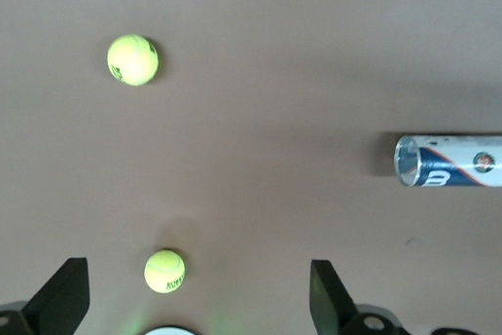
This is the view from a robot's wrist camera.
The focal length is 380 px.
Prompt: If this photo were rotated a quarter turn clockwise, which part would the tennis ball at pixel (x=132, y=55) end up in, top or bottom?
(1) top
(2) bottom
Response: 1

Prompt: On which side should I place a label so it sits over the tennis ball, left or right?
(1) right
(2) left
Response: 2

